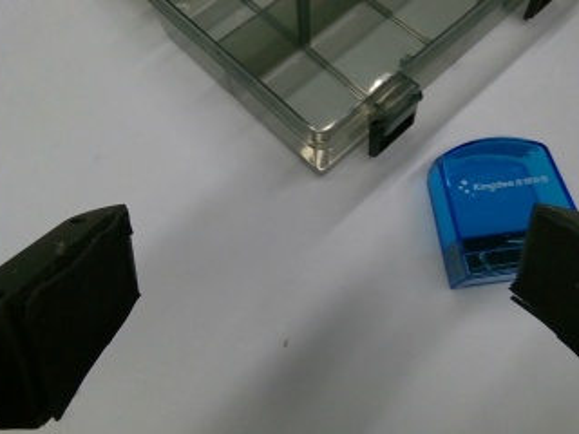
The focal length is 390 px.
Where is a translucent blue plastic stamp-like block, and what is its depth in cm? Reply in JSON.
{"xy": [494, 176], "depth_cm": 16.0}
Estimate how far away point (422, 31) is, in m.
0.21
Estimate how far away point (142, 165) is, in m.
0.19
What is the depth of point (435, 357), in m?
0.15
